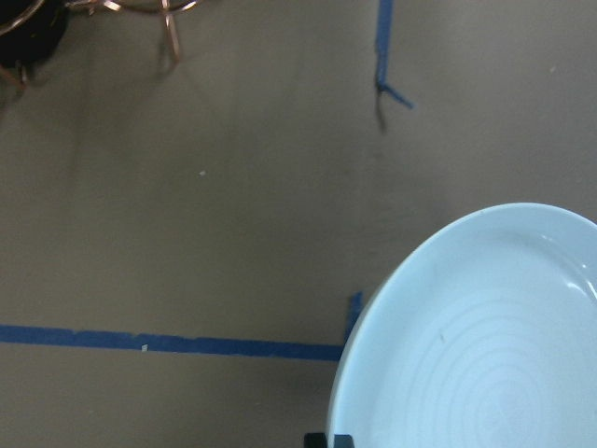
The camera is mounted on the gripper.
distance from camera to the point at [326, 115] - 289 millimetres
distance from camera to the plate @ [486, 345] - 197 millimetres
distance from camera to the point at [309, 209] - 283 millimetres
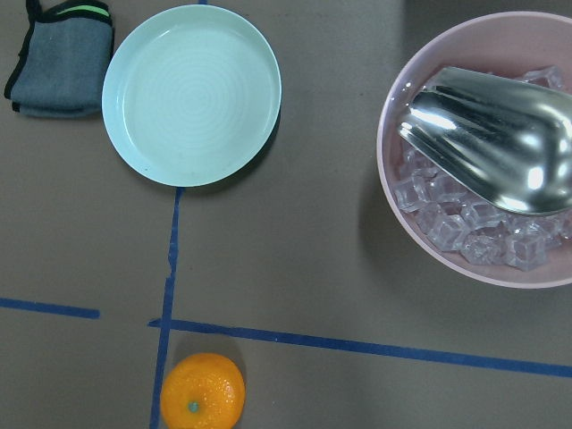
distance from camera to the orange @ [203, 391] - 356 millimetres
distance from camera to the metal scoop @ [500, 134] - 320 millimetres
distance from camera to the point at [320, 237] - 406 millimetres
